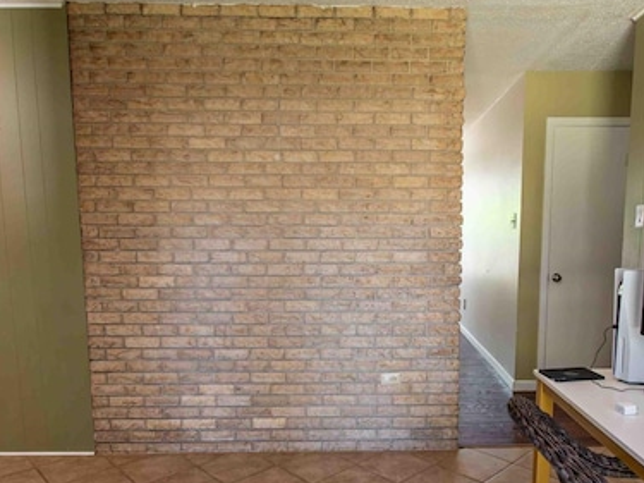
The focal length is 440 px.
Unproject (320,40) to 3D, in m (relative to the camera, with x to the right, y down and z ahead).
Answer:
(0.02, -1.18, 2.73)

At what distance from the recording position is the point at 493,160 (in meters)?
4.47

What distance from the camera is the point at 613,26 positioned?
2.65 metres

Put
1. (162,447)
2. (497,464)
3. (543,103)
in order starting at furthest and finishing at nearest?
(543,103), (162,447), (497,464)

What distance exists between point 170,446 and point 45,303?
3.78ft

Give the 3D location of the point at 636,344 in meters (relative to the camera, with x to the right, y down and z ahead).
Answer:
(1.24, 0.40, 1.55)

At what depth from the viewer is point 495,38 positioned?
9.71 ft

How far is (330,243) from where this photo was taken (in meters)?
2.73

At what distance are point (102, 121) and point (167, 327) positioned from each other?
1278 millimetres

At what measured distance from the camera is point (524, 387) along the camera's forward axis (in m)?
3.51

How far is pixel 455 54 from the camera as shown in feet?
8.65

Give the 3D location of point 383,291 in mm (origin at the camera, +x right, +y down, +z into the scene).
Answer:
(403, 315, 2687)

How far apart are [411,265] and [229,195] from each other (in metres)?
1.18

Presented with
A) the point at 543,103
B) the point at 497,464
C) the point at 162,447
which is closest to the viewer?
the point at 497,464

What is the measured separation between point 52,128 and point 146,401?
5.64 ft

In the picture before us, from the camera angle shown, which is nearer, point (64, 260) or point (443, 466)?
point (443, 466)

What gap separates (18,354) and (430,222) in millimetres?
2637

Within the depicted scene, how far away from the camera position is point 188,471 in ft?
8.54

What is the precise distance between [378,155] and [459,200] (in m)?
0.56

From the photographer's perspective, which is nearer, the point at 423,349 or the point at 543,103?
the point at 423,349

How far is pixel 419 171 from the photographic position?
266cm

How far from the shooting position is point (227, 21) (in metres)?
2.79
